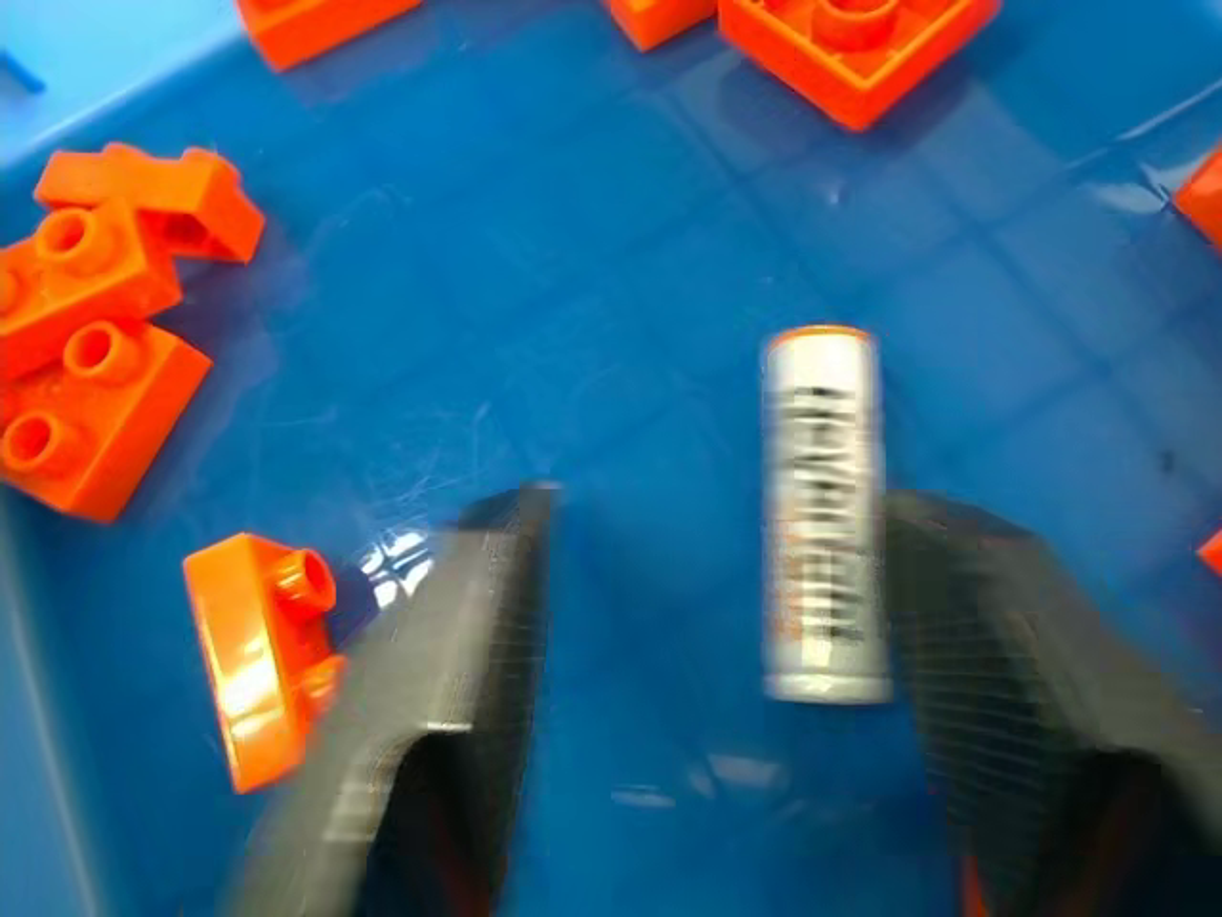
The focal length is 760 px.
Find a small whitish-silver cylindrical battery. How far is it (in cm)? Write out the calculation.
Position in the image: (825, 639)
Edges: (814, 327), (829, 701)
Apparent size = sqrt((829 - 814)^2 + (701 - 327)^2) = 374 px
True size: about 5.1 cm
Distance = focal length * true size / apparent size = 760 * 5.1 / 374 = 10.4 cm
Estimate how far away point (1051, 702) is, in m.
0.062
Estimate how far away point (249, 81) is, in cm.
14.5
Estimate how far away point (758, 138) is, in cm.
12.8
